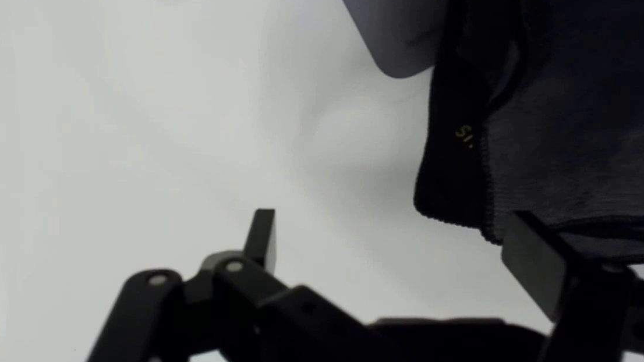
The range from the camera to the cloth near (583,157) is 19.7 centimeters.
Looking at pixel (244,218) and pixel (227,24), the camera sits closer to pixel (227,24).
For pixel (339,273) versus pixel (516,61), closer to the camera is pixel (516,61).
